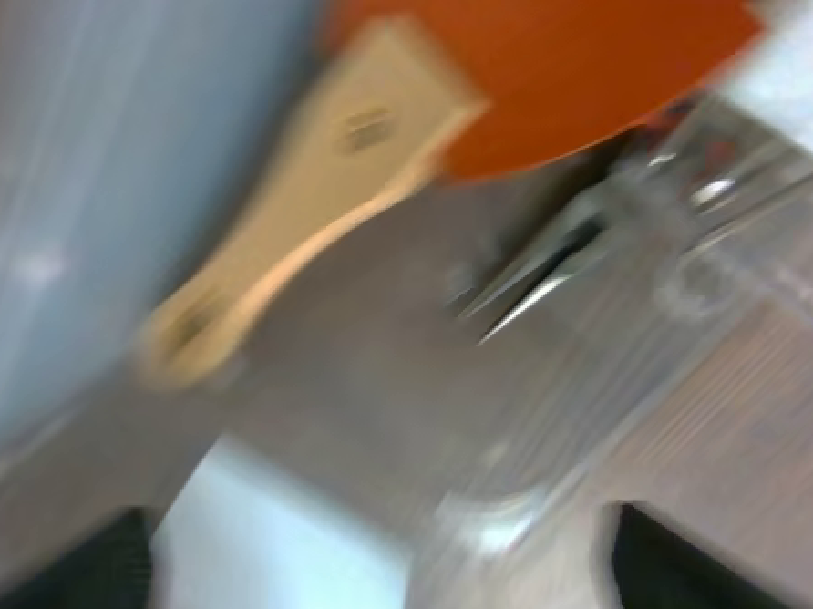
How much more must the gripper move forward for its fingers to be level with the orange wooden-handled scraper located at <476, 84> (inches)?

3.3

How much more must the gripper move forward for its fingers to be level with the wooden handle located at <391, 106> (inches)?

3.5

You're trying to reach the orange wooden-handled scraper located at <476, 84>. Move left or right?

right

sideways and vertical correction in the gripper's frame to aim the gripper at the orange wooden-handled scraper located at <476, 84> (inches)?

0.9 to the right, then 2.4 up

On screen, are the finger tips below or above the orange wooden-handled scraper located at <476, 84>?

below

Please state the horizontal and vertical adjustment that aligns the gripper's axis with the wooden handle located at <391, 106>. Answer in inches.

0.1 to the right, then 2.2 up

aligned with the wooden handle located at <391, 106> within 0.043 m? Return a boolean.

false

